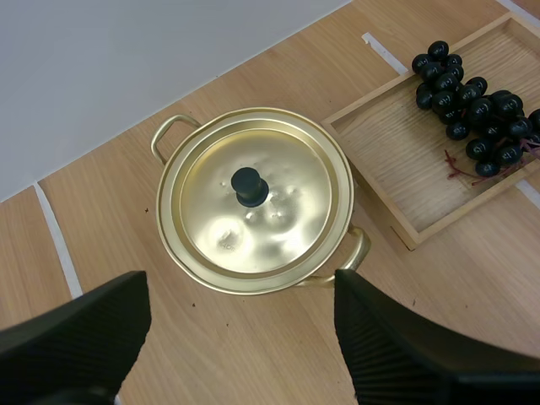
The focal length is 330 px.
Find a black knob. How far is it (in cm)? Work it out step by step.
Position in the image: (250, 187)
Opposite edges: (242, 168), (258, 205)
Span in pixels = √((258 - 242)² + (205 - 168)²) = 40 px
Real span ≈ 3.3 cm
Distance from the camera = focal length × real span / span in pixels = 330 × 3.3 / 40 = 27.2 cm
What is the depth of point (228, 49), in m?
0.40
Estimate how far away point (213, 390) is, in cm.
29.8
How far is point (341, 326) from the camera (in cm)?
10.6
